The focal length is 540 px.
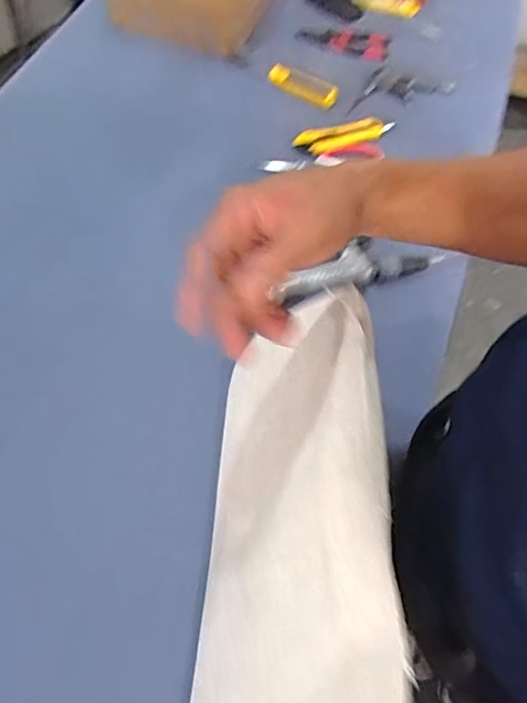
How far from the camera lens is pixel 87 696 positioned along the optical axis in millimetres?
604

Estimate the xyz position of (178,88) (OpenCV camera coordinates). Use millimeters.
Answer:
(-130, -400, 824)

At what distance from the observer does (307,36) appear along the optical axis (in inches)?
35.31

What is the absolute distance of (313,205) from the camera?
309 millimetres

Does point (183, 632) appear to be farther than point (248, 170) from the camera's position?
No

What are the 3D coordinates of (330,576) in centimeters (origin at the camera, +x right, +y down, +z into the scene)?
(4.3, 14.5, 34.9)

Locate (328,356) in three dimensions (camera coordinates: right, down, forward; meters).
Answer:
(0.048, 0.004, 0.400)

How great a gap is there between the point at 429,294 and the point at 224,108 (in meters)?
0.432

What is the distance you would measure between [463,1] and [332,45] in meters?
0.299

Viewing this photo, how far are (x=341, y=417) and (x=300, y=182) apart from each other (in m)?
0.153

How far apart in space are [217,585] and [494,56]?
917mm

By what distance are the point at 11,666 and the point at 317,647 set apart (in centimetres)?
45.0

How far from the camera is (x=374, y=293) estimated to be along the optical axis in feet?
2.265

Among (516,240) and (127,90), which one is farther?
(127,90)

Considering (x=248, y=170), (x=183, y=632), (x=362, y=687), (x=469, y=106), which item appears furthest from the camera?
(x=469, y=106)

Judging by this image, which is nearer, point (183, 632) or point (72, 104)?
point (183, 632)

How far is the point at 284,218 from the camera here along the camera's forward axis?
305 millimetres

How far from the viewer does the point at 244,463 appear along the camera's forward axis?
0.483 meters

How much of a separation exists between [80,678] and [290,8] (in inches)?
40.29

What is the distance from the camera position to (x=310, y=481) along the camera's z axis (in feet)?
1.247

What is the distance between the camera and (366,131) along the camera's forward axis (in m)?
0.813

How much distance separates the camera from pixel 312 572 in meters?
0.360

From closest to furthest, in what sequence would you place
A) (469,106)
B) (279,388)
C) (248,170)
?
(279,388) < (248,170) < (469,106)
